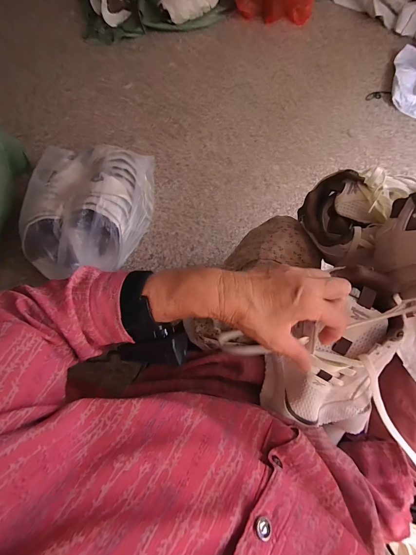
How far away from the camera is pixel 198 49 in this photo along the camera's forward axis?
4.015 ft

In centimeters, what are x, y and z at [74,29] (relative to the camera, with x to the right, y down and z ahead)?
(-59.8, -111.0, 121.3)

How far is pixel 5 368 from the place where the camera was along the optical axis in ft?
0.676

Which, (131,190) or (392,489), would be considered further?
(131,190)

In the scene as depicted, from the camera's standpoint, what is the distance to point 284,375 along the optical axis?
12.91 inches

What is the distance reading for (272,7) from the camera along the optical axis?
1210 mm

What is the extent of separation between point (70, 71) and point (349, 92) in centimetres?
116.8

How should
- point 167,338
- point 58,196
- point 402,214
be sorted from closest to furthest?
point 167,338 < point 402,214 < point 58,196

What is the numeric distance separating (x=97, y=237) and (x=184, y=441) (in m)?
0.651

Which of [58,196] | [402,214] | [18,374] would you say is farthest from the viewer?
[58,196]

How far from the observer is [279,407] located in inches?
12.16

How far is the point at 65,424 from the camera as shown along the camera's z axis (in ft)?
0.665

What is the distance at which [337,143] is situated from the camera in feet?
3.419

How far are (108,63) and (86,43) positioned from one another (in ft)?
0.542

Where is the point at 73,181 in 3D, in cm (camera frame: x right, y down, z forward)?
(-39.1, -28.0, 78.5)

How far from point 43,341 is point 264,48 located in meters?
1.506

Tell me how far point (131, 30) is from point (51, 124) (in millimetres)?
615

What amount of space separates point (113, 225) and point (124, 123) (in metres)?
0.562

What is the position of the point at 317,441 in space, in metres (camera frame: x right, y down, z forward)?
(0.116, 0.173, 0.286)

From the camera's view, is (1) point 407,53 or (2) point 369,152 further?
(1) point 407,53

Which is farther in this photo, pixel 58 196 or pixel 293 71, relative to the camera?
pixel 293 71

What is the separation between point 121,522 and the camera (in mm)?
160

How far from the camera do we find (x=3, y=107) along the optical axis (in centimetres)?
103.4
